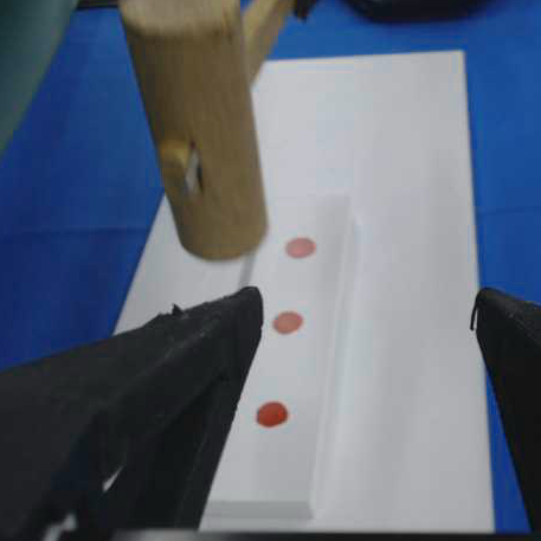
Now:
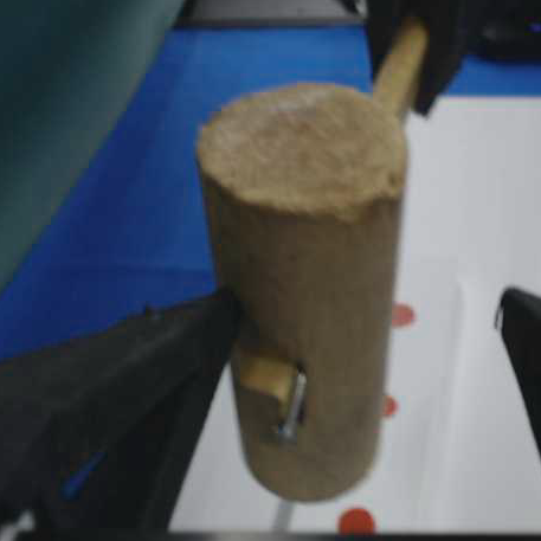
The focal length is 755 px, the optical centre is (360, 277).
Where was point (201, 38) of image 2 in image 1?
[105, 16]
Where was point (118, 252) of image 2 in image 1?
[44, 217]
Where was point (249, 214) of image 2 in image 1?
moved
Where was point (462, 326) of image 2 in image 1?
[357, 254]
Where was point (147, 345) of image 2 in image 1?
on the gripper
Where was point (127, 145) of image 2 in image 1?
[42, 120]
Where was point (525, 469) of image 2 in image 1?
[412, 362]
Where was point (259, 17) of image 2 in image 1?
out of view
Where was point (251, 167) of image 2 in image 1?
moved
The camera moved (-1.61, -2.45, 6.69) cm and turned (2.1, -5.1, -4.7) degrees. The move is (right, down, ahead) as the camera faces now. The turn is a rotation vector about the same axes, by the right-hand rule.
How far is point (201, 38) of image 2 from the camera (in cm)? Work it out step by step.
Same point in image 1: (105, 16)
Lens distortion: small
Corrected for the turn = (105, 16) rotated by (-2.1, 5.1, 4.7) degrees = (200, 36)
Disparity in y = 36 − 38 = -2 px, too small to triangulate
Estimated depth ≈ 76.3 cm
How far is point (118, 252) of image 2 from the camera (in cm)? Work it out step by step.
Same point in image 1: (44, 217)
Lens distortion: small
Corrected for the turn = (44, 217) rotated by (-2.1, 5.1, 4.7) degrees = (126, 224)
Disparity in y = 224 − 252 = -28 px
Pixels from centre = 224 − 277 = -53 px
Depth = (focal length × move down − pixels from centre × move ahead) / disparity = (755 × (-2.45) − (-53) × 6.69) / (-28) = (-1849.75 − (-354.57)) / (-28) = -1495.18 / (-28) = 53.4 cm
